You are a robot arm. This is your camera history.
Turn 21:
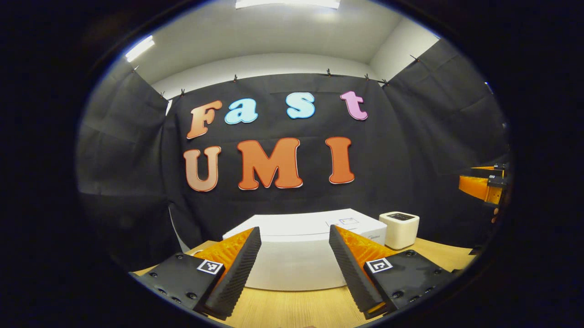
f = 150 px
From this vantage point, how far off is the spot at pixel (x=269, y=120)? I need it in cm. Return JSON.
{"estimate_cm": 85.8}
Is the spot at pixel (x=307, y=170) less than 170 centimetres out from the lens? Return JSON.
{"estimate": true}
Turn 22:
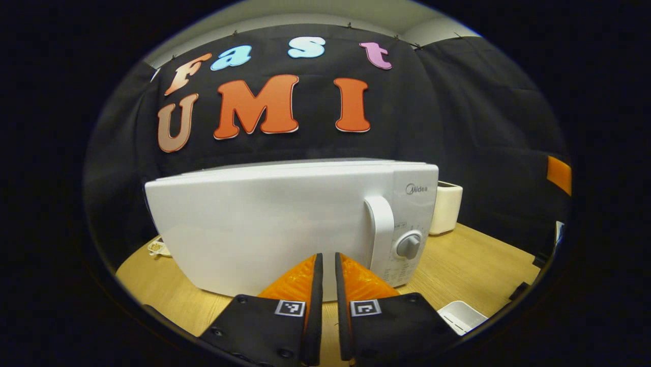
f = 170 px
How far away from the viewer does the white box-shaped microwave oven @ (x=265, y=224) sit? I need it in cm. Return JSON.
{"estimate_cm": 15.0}
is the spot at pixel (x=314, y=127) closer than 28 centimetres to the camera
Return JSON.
{"estimate": false}
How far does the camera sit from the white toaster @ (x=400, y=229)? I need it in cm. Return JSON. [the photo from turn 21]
{"estimate_cm": 40.6}
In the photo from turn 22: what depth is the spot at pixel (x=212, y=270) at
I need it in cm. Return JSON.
{"estimate_cm": 15.6}
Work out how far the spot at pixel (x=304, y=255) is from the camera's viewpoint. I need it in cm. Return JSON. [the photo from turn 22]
{"estimate_cm": 16.3}
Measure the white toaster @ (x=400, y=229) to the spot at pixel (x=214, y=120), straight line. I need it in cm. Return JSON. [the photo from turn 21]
{"estimate_cm": 124.1}
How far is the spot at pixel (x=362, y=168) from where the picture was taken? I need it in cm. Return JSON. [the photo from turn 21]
{"estimate_cm": 76.8}
